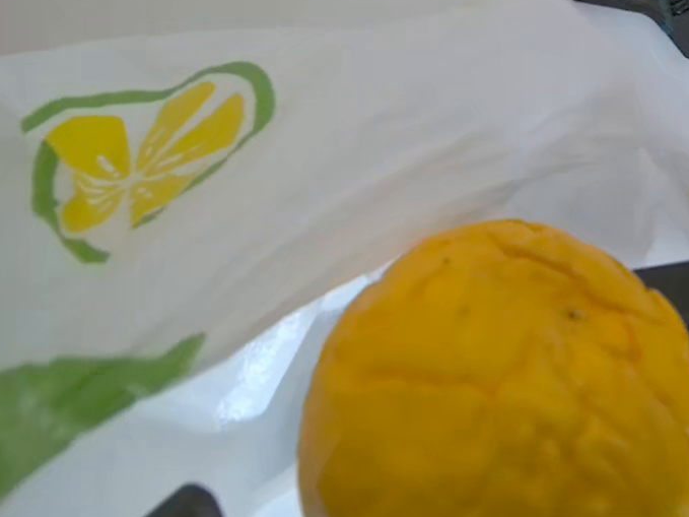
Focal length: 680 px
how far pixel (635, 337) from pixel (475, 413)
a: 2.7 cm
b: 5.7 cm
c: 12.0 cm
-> a
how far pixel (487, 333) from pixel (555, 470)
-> 1.8 cm.
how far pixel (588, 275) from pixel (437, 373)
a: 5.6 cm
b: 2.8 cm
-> b
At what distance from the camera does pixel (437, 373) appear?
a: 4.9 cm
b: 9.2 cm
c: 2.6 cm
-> b
